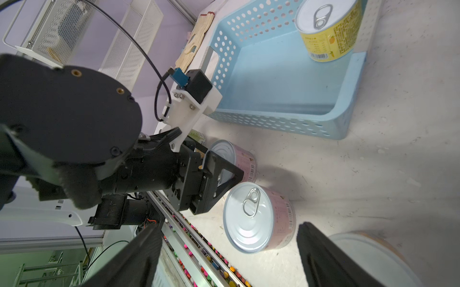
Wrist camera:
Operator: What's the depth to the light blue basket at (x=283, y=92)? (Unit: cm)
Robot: 29 cm
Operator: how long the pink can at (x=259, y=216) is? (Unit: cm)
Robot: 10 cm
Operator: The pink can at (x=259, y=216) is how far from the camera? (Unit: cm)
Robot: 19 cm
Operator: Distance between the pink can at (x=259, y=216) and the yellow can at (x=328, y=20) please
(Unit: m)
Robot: 0.24 m
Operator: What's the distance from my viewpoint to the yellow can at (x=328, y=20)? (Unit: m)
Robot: 0.20 m
